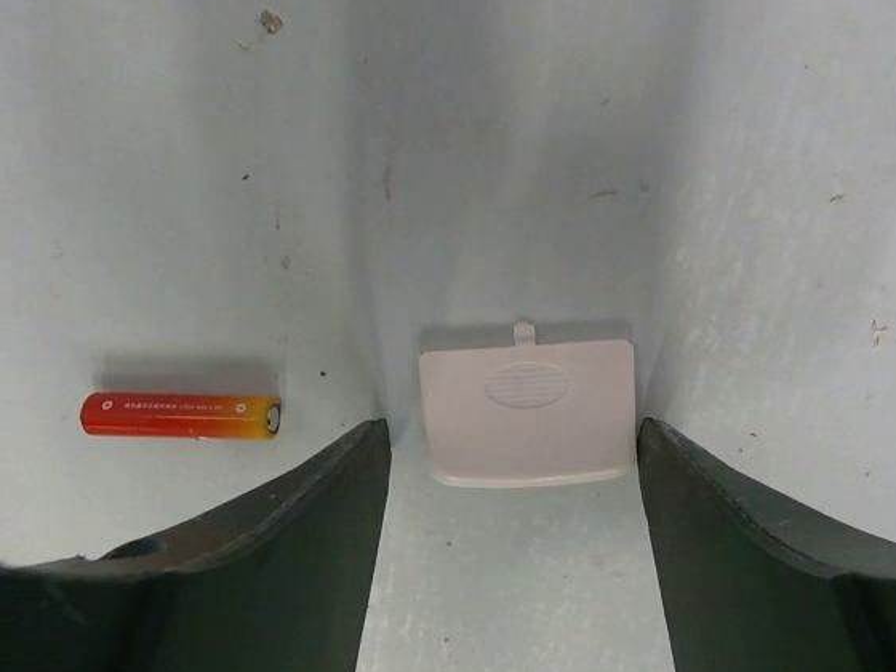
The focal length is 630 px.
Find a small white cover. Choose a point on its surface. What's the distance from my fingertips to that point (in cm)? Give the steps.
Where the fingertips would meet: at (512, 433), depth ≈ 14.9 cm
Small white cover: at (522, 415), depth ≈ 14.9 cm
Ahead = object depth − fingertip depth = 14.9 − 14.9 = 0.0 cm
Right of the fingertips ≈ 0.2 cm
Down from the fingertips ≈ -0.4 cm
Total distance = √(ahead² + right² + down²) = √(0.0² + 0.2² + (-0.4)²) = 0.4 cm
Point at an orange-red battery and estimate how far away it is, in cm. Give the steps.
Position in the image: (106, 413)
Edge pixels: (80, 413), (279, 418)
Size in the image = √((279 − 80)² + (418 − 413)²) = 199 px
Real size ≈ 4.4 cm
Depth = focal length × real size / size in the image = 630 × 4.4 / 199 = 13.9 cm
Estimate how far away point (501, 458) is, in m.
0.154
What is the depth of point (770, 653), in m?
0.073
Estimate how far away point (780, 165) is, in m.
0.128
